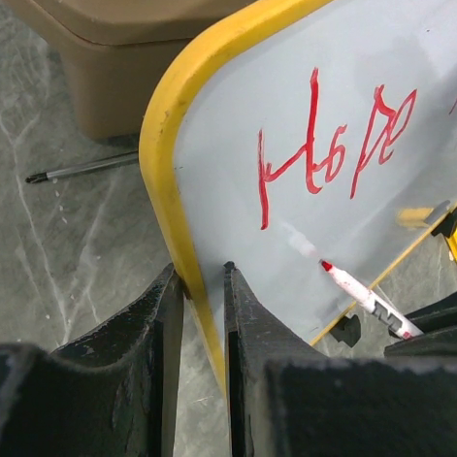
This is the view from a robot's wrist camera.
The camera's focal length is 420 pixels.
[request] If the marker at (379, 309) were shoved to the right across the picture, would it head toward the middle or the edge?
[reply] the edge
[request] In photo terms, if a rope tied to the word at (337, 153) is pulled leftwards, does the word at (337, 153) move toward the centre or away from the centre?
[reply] toward the centre
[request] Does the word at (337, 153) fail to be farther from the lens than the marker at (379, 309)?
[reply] yes
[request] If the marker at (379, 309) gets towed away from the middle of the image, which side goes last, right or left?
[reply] left
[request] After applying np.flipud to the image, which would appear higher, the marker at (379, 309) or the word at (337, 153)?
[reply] the marker
